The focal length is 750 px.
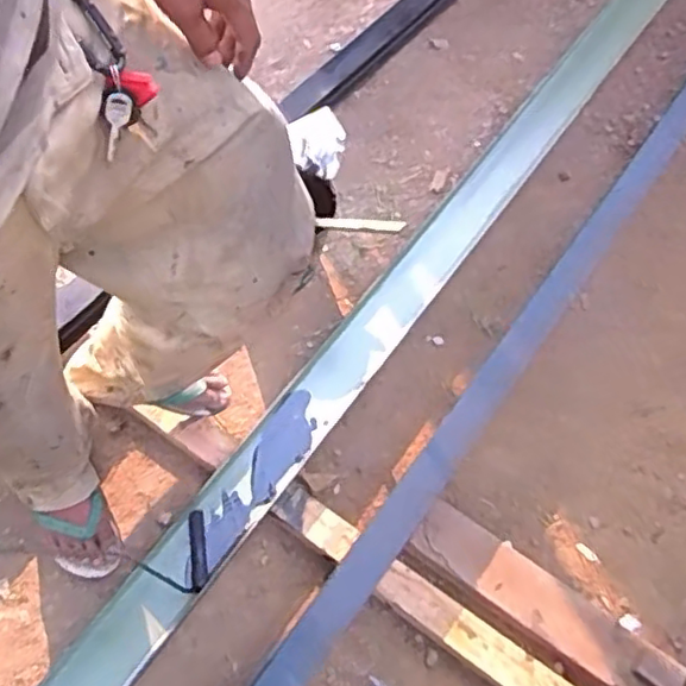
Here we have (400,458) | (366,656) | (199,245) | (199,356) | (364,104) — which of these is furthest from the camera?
(364,104)

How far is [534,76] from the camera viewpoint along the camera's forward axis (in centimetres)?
167.1

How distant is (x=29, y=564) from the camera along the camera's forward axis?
1.12 m

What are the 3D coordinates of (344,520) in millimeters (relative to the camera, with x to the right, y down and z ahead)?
(-8, 275, 1209)

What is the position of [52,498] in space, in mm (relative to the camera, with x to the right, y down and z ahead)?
(-434, 230, 1072)

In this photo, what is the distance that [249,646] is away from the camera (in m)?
1.14

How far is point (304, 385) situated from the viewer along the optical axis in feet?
4.12

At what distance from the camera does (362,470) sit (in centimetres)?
128.0

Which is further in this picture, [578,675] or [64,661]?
[578,675]

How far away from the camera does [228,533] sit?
3.703ft

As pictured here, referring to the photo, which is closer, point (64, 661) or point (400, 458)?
point (64, 661)

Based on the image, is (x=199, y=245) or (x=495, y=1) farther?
(x=495, y=1)

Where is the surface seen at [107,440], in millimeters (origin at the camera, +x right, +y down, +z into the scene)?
(-396, 161, 1210)

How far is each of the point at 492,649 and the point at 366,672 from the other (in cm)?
18.7

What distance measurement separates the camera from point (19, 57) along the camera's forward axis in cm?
36.1

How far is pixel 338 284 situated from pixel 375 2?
0.74 metres

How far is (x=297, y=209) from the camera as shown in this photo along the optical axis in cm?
72.6

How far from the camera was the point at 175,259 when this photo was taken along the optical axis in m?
0.69

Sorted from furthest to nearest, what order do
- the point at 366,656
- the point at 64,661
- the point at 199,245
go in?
the point at 366,656
the point at 64,661
the point at 199,245

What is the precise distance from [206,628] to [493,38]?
1.36m

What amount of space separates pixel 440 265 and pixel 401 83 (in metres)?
0.48

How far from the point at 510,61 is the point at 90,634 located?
1.41 metres

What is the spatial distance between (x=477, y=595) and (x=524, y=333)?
0.46m
